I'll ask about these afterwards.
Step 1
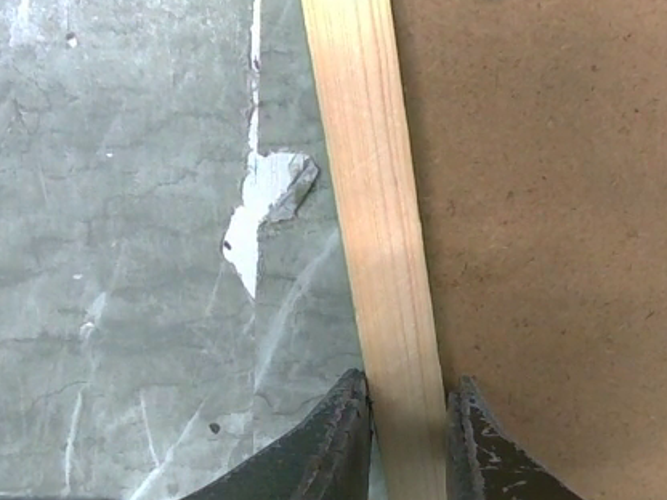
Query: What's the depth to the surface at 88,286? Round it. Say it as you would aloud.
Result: six inches
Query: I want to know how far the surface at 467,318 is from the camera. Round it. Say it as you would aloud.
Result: six inches
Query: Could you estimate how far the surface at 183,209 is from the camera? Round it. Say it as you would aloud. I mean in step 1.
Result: six inches
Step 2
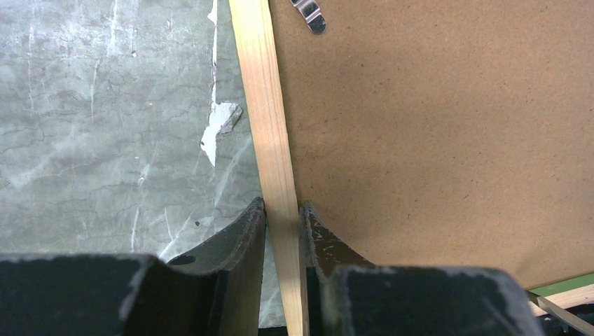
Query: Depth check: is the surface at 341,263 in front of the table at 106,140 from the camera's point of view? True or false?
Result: true
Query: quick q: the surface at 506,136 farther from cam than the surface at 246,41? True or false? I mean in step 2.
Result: true
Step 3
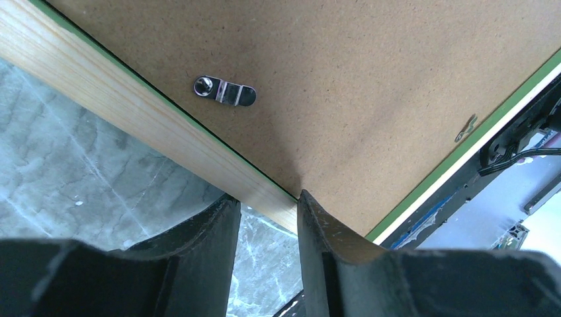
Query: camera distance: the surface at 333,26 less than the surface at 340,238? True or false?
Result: false
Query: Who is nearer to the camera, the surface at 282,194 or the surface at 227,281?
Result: the surface at 227,281
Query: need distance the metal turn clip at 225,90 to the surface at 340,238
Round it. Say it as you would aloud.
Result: three inches
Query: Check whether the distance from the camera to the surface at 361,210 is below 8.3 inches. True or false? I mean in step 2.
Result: true
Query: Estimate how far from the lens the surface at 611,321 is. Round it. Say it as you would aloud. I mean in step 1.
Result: six inches
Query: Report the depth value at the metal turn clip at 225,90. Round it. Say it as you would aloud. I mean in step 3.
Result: four inches
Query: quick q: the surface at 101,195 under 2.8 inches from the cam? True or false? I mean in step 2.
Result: false
